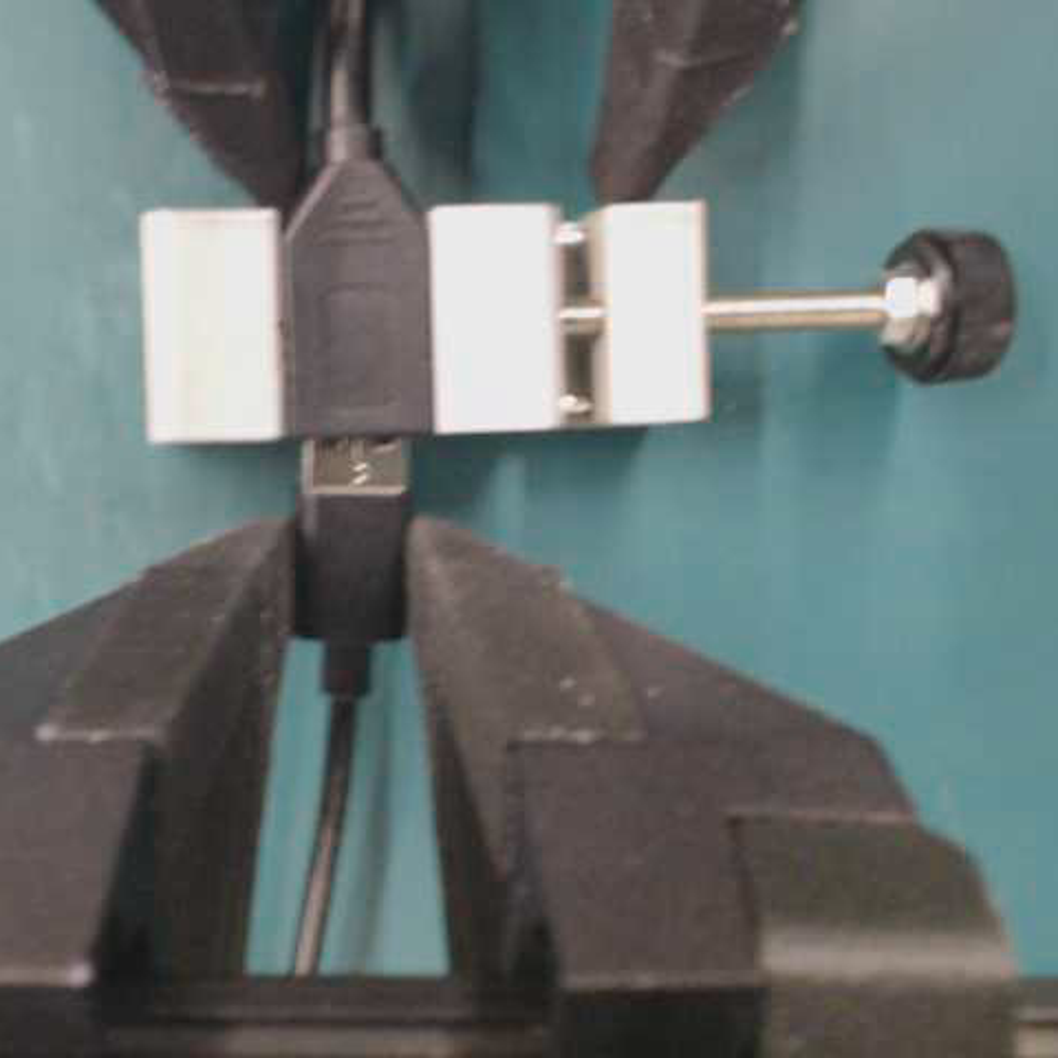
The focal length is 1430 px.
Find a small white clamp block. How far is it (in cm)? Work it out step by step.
Pixel: (212, 263)
Endpoints: (210, 209), (215, 440)
Size in pixels = √((215 − 210)² + (440 − 209)²) = 231 px
Actual size ≈ 2.3 cm
Distance from the camera = focal length × actual size ÷ size in pixels = 1430 × 2.3 ÷ 231 = 14.2 cm
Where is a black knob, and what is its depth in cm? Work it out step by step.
Pixel: (970, 329)
Endpoints: (949, 231), (953, 379)
Size in pixels = √((953 − 949)² + (379 − 231)²) = 148 px
Actual size ≈ 1.7 cm
Distance from the camera = focal length × actual size ÷ size in pixels = 1430 × 1.7 ÷ 148 = 16.4 cm
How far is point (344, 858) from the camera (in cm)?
17.8
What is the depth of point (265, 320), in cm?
14.6
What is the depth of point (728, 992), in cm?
6.4
